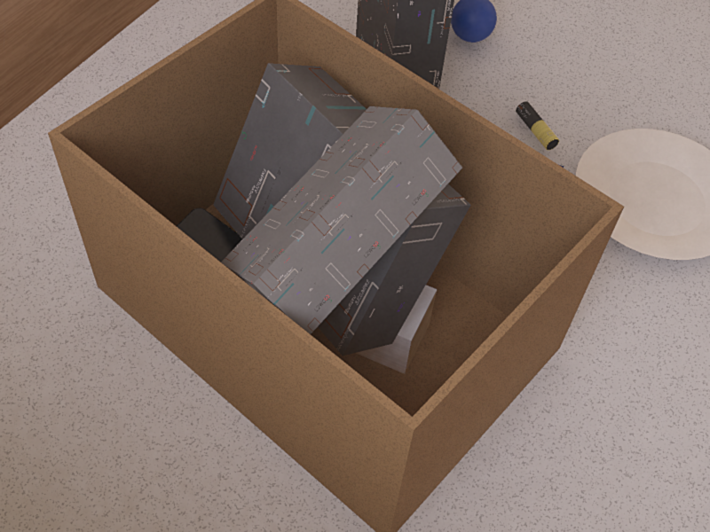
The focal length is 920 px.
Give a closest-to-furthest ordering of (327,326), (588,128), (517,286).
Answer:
(327,326) → (517,286) → (588,128)

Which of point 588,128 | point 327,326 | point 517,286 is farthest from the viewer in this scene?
point 588,128

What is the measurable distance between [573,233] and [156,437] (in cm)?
40.7

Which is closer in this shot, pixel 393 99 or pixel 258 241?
pixel 258 241

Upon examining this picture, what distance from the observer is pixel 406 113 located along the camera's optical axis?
2.221 feet

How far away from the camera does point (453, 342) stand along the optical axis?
0.890m

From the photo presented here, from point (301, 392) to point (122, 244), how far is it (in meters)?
0.208

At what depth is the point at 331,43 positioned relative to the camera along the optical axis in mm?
835

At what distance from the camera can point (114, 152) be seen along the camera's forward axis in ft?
2.623

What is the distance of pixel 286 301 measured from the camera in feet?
2.142

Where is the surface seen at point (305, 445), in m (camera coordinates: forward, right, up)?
(0.768, -0.041, -0.151)

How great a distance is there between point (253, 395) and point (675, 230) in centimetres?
49.9

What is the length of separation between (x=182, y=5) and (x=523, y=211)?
0.591 metres

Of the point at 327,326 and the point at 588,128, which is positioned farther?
the point at 588,128

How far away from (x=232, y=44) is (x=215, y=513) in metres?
0.419

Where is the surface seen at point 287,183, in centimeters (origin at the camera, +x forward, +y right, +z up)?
(80.3, -6.0, 7.3)

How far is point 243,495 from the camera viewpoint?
79.4 centimetres

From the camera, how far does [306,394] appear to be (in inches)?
27.22

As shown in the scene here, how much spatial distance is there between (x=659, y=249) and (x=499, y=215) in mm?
233

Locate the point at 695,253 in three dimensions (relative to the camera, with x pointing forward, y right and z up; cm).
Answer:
(95.2, 35.4, 1.3)

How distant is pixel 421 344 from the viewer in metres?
0.887

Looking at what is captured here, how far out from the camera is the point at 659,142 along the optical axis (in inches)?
41.17
